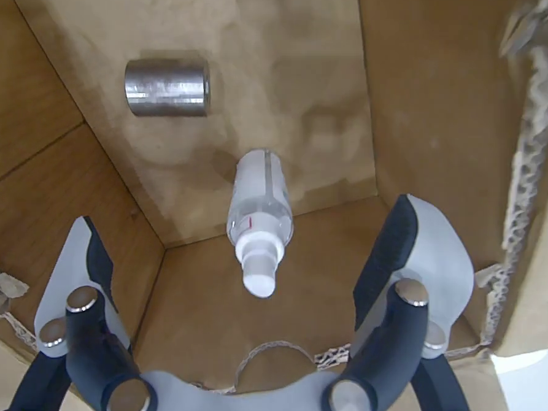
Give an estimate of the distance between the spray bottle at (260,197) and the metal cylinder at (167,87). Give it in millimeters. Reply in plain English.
The real-world distance between the spray bottle at (260,197) and the metal cylinder at (167,87) is approximately 95 millimeters.
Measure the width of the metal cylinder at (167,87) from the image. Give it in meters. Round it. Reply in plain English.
The metal cylinder at (167,87) is roughly 0.04 meters across.
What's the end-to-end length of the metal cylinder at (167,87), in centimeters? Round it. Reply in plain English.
The physical length of the metal cylinder at (167,87) comes to roughly 6 centimeters.
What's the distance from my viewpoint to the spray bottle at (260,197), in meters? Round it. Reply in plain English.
The spray bottle at (260,197) appears at a camera distance of 0.18 meters.
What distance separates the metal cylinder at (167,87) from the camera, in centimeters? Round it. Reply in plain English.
The metal cylinder at (167,87) sits 19 centimeters from the camera.
